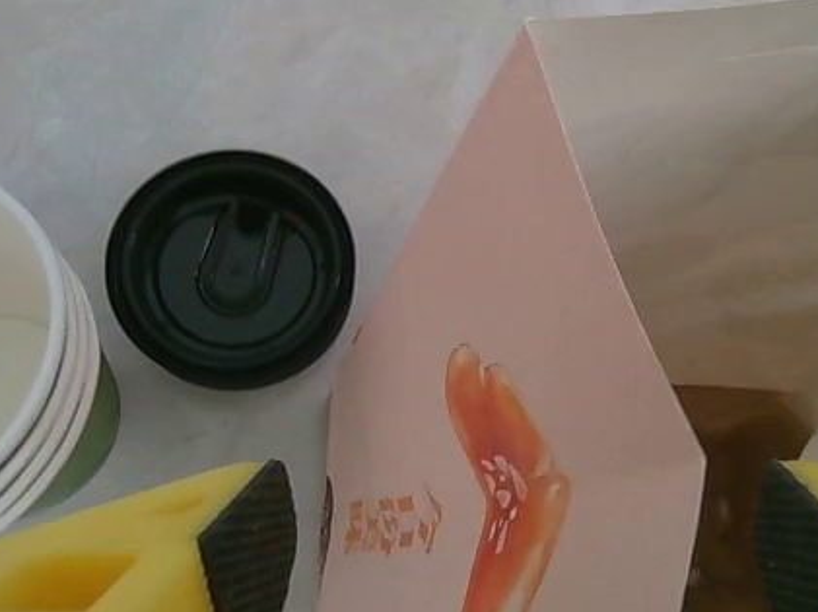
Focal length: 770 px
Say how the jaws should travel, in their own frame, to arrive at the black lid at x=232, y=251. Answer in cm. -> It's 11.4cm left, 7.5cm down and 20.0cm forward.
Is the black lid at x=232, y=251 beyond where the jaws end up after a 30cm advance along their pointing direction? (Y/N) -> N
